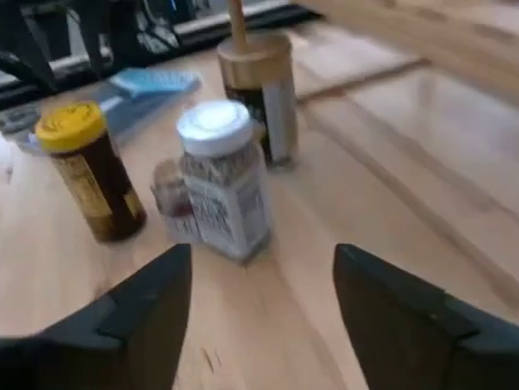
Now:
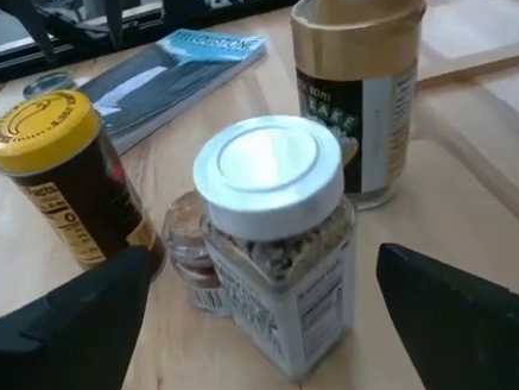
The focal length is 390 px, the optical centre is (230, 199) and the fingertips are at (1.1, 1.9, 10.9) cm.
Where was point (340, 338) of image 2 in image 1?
[267, 237]
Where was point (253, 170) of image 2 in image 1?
[211, 121]
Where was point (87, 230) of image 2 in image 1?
[101, 190]
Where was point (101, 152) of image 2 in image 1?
[109, 141]
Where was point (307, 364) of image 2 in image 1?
[248, 247]
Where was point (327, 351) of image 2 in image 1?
[260, 243]
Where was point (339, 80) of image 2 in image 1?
[249, 89]
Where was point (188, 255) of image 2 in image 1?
[169, 195]
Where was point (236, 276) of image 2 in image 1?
[203, 188]
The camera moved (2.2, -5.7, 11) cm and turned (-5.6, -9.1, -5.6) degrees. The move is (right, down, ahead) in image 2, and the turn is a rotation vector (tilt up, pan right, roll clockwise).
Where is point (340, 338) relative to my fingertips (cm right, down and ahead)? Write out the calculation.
In image 1: (267, 237)
Lens distortion: small
With the camera's turn undone = (267, 237) rotated by (5.6, 9.1, 5.6) degrees = (328, 206)
Parallax in y = 206 − 338 = -132 px
Pixels from centre = 206 − 199 = 7 px
Depth = (focal length × move down − pixels from centre × move ahead) ÷ parallax = (390 × (-5.7) − 7 × 11) ÷ (-132) = (-2223 − 77) ÷ (-132) = -2300 ÷ (-132) = 17.4 cm
Right of the camera = (x − centre x) × depth ÷ focal length = (340 − 230) × 17.4 ÷ 390 = 4.9 cm
Down from the camera = (y − centre y) × depth ÷ focal length = (338 − 199) × 17.4 ÷ 390 = 6.2 cm
Offset = (right, down, depth) − fingertips = (4.9, 6.2, 17.4) − (1.1, 1.9, 10.9) = (3.8, 4.3, 6.5) cm
Between the fingers? no
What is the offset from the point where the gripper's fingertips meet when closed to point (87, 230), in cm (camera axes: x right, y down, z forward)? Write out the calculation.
In image 1: (101, 190)
Lens distortion: small
With the camera's turn undone = (101, 190) rotated by (5.6, 9.1, 5.6) degrees = (169, 143)
Parallax in y = 143 − 230 = -87 px
Pixels from centre = 143 − 199 = -56 px
Depth = (focal length × move down − pixels from centre × move ahead) ÷ parallax = (390 × (-5.7) − (-56) × 11) ÷ (-87) = (-2223 − (-616)) ÷ (-87) = -1607 ÷ (-87) = 18.5 cm
Right of the camera = (x − centre x) × depth ÷ focal length = (87 − 230) × 18.5 ÷ 390 = -6.8 cm
Down from the camera = (y − centre y) × depth ÷ focal length = (230 − 199) × 18.5 ÷ 390 = 1.5 cm
Offset = (right, down, depth) − fingertips = (-6.8, 1.5, 18.5) − (1.1, 1.9, 10.9) = (-7.9, -0.4, 7.6) cm
Between the fingers? no
